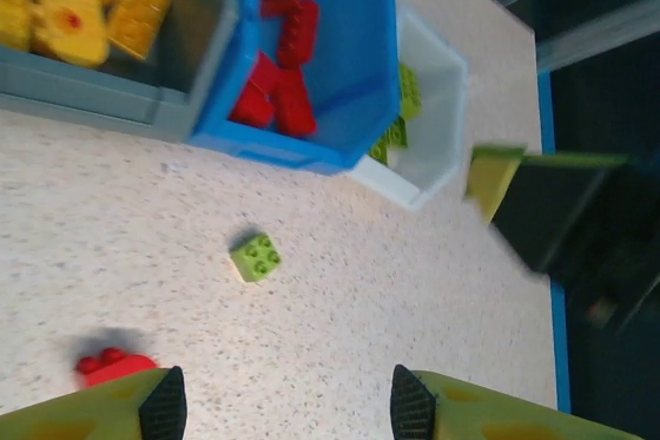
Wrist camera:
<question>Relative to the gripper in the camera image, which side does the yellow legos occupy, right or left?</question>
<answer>left</answer>
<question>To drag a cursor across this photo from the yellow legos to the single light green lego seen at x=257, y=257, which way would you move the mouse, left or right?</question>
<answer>right</answer>
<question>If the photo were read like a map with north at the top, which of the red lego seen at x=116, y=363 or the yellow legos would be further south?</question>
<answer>the red lego</answer>
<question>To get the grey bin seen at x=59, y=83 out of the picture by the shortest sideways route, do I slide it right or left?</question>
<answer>left</answer>
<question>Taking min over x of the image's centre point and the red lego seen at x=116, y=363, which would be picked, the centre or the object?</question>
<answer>the object</answer>
